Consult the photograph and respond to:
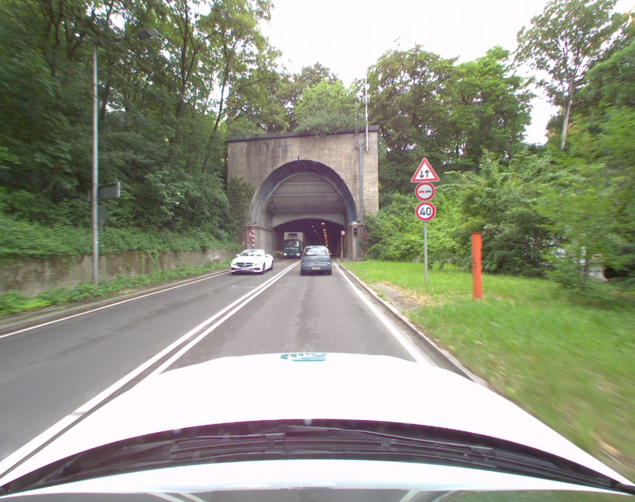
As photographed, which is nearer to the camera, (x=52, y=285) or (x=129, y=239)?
(x=52, y=285)

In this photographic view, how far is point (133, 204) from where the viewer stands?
572 inches

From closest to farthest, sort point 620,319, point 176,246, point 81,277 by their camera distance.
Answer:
point 620,319 < point 81,277 < point 176,246

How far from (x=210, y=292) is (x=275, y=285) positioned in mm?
2646

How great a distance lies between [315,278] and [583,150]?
10.1 metres

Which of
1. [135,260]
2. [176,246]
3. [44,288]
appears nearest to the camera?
[44,288]

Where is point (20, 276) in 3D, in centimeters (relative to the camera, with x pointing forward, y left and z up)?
(717, 786, -66)

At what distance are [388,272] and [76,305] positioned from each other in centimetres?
1210

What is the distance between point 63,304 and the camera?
7.00m

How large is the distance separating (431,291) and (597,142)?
478cm

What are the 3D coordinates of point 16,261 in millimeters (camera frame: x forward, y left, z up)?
(7067, 7860, -272)

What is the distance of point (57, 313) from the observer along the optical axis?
6242 mm

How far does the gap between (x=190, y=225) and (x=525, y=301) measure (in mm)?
20328

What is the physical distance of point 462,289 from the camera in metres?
8.67

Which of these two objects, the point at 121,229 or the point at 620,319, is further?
the point at 121,229

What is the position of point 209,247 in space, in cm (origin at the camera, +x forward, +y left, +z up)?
(1955, 754, 23)

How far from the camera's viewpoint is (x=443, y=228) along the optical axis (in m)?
24.5

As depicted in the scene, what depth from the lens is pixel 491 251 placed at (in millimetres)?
13038

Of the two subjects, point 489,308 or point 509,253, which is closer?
point 489,308

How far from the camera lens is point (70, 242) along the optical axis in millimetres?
8971

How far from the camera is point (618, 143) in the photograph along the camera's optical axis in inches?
254

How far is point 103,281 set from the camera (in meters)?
9.64

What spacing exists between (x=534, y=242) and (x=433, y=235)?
1153 centimetres
